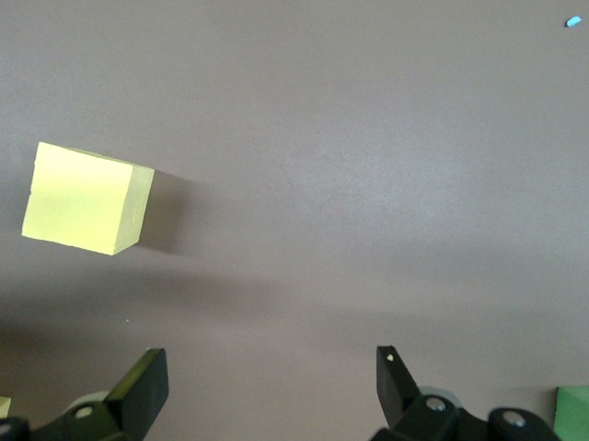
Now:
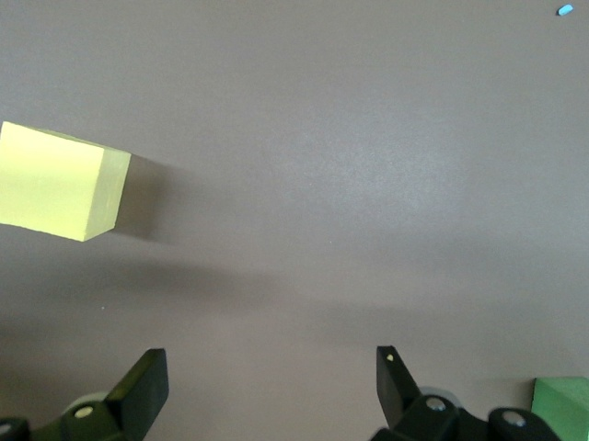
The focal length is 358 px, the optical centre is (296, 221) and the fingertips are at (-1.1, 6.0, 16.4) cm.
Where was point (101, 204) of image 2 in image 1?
[128, 219]
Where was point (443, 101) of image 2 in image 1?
[456, 112]
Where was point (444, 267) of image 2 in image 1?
[461, 276]
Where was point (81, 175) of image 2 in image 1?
[111, 191]
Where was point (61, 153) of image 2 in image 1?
[92, 171]
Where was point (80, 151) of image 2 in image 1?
[110, 169]
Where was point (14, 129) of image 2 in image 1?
[48, 148]
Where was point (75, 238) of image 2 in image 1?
[105, 252]
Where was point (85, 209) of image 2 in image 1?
[114, 224]
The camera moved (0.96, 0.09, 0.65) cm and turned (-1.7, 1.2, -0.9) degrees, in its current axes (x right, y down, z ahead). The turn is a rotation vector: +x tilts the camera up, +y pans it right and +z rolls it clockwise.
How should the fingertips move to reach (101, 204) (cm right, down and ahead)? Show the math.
In image 1: (128, 219)
Lens distortion: small
With the camera's turn undone = (128, 219) rotated by (1.7, -1.2, 0.9) degrees = (119, 206)
Parallax in x = 119 − 101 = 18 px
Pixels from centre = 119 − 296 = -177 px
Depth = (focal length × move right − pixels from centre × move ahead) / parallax = (358 × 0.96 − (-177) × 0.65) / 18 = (343.68 − (-115.05)) / 18 = 458.73 / 18 = 25.5 cm
Right of the camera = (x − centre x) × depth / focal length = (101 − 296) × 25.5 / 358 = -13.9 cm
Down from the camera = (y − centre y) × depth / focal length = (204 − 221) × 25.5 / 358 = -1.2 cm
From the fingertips = (right, down, depth) − fingertips = (-13.9, -1.2, 25.5) − (-1.1, 6.0, 16.4) = (-12.8, -7.2, 9.1) cm
Between the fingers? no
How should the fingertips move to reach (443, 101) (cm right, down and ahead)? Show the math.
In image 1: (456, 112)
Lens distortion: small
With the camera's turn undone = (456, 112) rotated by (1.7, -1.2, 0.9) degrees = (450, 104)
Parallax in x = 450 − 443 = 7 px, too small to triangulate
Depth by eye ≈ 31.9 cm
Right of the camera ≈ 13.2 cm
Down from the camera ≈ -10.9 cm
From the fingertips = (right, down, depth) − fingertips = (13.2, -10.9, 31.9) − (-1.1, 6.0, 16.4) = (14.3, -16.9, 15.5) cm
Between the fingers? no
